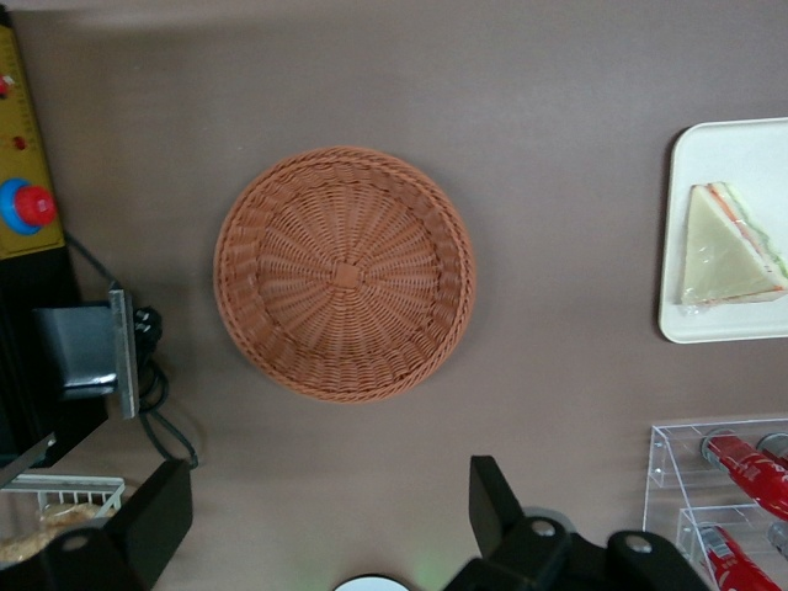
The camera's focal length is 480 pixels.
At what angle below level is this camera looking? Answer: Approximately 77 deg.
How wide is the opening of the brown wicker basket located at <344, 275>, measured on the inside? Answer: Approximately 0.28 metres.
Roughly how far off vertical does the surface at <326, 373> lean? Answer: Approximately 39 deg.
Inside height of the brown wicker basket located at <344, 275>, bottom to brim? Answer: Approximately 0.04 metres.
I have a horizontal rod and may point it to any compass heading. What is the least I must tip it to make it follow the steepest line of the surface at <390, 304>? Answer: Approximately 2 deg.
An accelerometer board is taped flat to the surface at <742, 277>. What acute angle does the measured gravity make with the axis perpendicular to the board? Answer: Approximately 54 deg.
